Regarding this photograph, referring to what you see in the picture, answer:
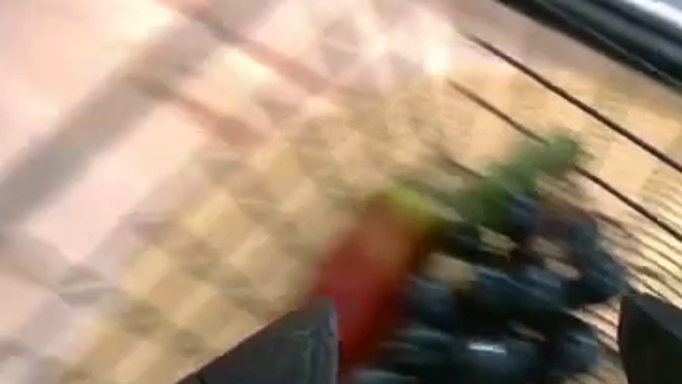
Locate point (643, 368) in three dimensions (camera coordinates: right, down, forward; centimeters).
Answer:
(4.7, 2.7, 8.8)

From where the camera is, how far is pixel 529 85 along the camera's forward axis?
0.287 metres

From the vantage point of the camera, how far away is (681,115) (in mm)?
268

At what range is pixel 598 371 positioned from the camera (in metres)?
0.223

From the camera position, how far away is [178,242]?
27.9 centimetres

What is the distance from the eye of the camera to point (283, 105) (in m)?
0.303

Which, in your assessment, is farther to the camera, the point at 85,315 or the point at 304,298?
the point at 85,315

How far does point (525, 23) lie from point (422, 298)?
0.533ft

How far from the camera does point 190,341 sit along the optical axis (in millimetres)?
258

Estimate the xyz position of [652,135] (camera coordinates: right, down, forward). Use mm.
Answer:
(145, -26, 266)

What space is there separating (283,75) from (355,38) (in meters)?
0.041

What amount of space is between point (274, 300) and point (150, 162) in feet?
0.311

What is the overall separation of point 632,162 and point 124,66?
25.4 cm

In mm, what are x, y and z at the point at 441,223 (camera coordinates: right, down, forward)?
(40, 13, 237)

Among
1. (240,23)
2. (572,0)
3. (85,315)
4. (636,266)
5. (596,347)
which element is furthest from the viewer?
(240,23)

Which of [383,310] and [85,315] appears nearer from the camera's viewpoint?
[383,310]

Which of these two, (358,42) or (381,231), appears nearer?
(381,231)

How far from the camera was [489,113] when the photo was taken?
0.929 feet

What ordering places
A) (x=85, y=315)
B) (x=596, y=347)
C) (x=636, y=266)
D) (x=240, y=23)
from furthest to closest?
(x=240, y=23) → (x=85, y=315) → (x=636, y=266) → (x=596, y=347)

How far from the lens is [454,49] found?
30.2 centimetres

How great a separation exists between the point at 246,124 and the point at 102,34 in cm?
10.1

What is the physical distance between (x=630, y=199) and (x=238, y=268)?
0.174m

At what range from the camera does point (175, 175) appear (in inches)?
11.66
